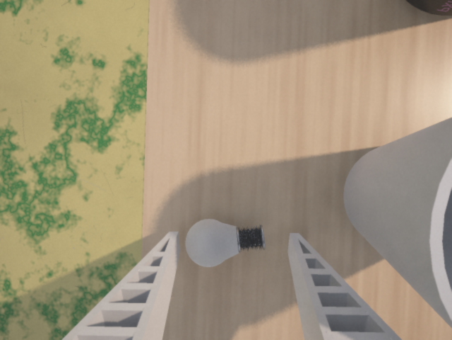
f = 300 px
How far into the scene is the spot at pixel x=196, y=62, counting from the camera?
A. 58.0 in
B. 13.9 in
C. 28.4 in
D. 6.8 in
D
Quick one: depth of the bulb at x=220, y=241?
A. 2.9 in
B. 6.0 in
B
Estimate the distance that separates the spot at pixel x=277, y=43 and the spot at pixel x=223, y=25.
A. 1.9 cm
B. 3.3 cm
B
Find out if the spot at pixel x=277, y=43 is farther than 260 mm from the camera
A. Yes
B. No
B
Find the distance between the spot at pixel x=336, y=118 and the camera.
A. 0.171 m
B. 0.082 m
A
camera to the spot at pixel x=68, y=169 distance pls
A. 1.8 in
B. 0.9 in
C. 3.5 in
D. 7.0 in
D
